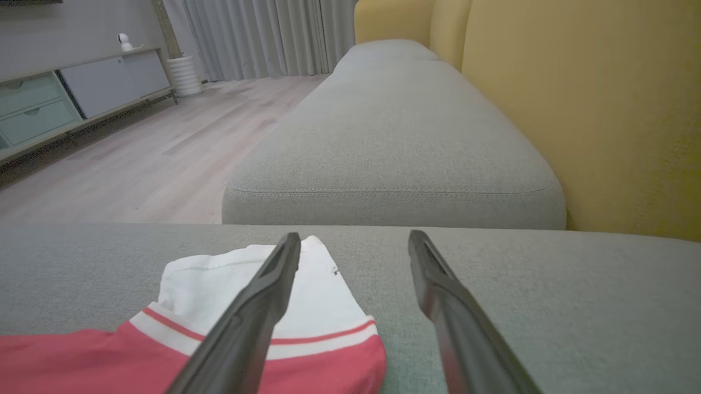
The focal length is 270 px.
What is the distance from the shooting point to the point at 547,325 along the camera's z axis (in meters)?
0.17

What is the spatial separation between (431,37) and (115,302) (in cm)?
245.4

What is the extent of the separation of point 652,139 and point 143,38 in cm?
344.8

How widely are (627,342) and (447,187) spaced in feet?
0.85

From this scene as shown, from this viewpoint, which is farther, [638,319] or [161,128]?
[161,128]

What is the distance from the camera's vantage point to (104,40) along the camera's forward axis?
2048 mm

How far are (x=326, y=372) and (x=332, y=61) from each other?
11.545ft

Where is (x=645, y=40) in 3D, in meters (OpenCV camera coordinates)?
(0.342, -0.208, 0.288)

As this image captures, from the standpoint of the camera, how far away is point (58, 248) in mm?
270

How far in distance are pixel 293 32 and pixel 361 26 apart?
113.7 centimetres

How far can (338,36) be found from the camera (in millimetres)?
2933

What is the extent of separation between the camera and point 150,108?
2481mm

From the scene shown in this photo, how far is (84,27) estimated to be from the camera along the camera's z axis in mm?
1899

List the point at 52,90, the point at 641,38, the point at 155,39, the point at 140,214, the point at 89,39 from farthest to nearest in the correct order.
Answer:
the point at 155,39 > the point at 89,39 > the point at 52,90 > the point at 140,214 > the point at 641,38

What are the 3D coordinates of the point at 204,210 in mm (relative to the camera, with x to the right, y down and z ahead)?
(-554, -31, 1016)

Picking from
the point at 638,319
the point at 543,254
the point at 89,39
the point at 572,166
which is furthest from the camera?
the point at 89,39

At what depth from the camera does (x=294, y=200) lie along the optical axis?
41.9 centimetres

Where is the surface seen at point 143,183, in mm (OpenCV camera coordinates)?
(-965, -166, 1235)

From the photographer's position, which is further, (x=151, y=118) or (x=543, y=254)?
(x=151, y=118)

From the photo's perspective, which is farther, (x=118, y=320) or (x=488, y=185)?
(x=488, y=185)

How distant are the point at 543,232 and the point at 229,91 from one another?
3.22 metres

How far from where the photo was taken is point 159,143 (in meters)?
1.67

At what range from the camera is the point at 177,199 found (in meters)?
1.10
